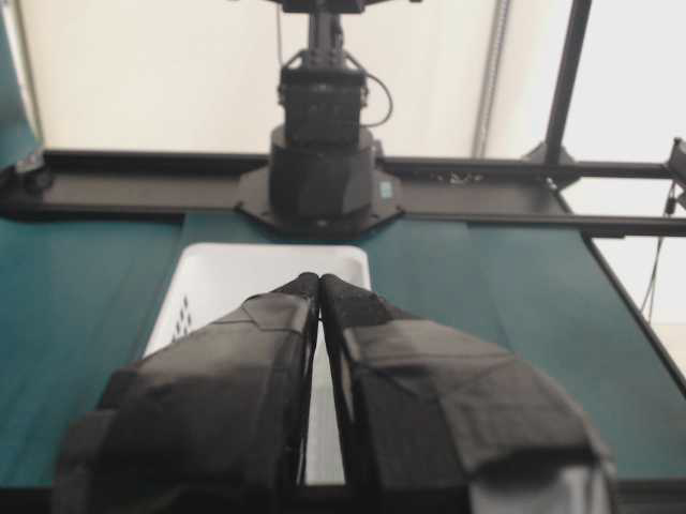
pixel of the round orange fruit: Not in the image
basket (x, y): (x=230, y=283)
